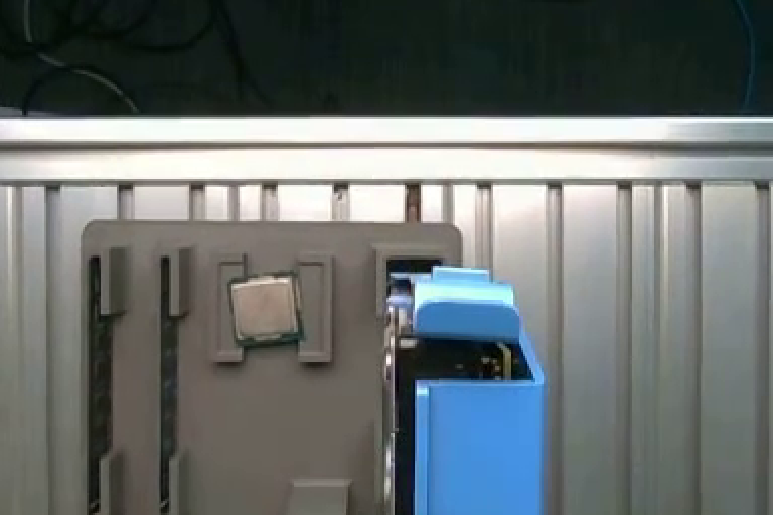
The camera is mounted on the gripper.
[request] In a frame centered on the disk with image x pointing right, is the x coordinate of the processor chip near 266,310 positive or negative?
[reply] Negative
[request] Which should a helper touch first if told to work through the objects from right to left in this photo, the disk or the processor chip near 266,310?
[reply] The disk
